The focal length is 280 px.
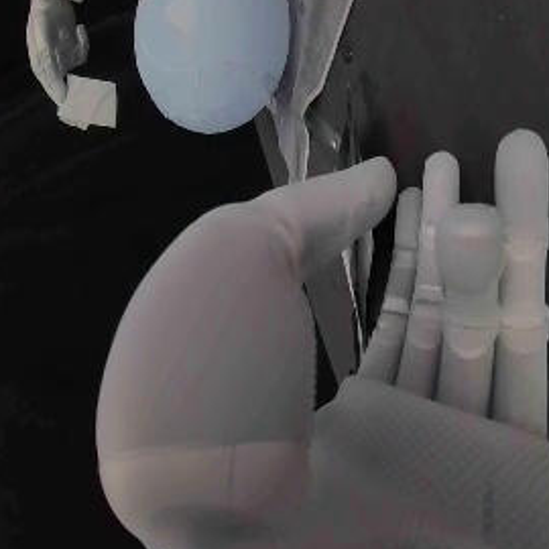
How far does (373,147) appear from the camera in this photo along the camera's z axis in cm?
18.6

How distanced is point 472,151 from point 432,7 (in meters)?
0.07

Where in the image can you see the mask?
(90, 104)

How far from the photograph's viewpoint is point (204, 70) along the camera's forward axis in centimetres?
22.2

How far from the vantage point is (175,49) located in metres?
0.21

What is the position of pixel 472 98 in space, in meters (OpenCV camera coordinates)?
(0.092, -0.068, 0.097)

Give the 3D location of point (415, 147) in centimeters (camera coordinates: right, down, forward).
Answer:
(8.4, -6.2, 14.5)

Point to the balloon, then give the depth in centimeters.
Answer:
(212, 15), 19.7 centimeters

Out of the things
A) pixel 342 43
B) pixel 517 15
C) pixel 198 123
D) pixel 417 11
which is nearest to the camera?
pixel 517 15

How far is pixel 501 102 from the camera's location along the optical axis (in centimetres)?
8.4

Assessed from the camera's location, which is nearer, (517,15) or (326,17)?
(517,15)

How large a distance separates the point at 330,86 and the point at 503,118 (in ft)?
0.55

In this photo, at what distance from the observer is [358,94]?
18.6 centimetres

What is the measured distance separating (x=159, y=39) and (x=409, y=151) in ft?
0.75

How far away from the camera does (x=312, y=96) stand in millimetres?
245

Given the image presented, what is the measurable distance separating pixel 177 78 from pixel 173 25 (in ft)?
0.13

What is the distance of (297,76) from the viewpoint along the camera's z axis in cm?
26.5

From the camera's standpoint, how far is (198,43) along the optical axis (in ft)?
0.68

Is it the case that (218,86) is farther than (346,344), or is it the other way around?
(346,344)
